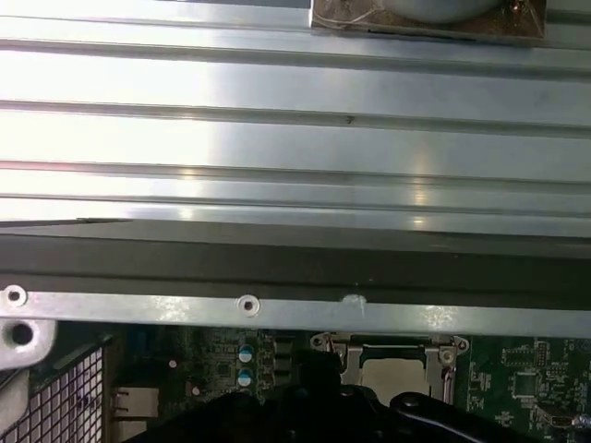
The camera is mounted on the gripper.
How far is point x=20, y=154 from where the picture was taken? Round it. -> about 0.25 m
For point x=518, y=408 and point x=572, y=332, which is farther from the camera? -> point x=518, y=408
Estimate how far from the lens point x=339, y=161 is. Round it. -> about 0.26 m
